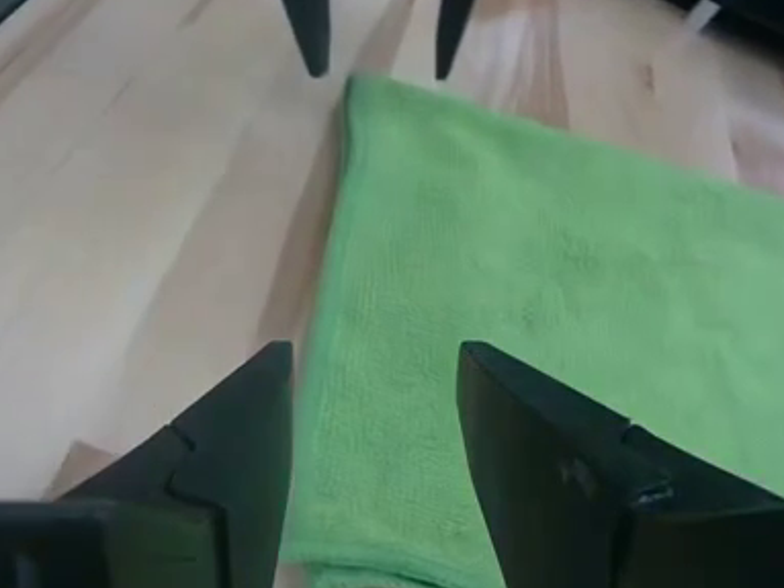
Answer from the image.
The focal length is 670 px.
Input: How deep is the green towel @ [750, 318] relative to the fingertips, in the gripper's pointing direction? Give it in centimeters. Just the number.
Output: 14.9
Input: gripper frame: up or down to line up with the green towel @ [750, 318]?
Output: down
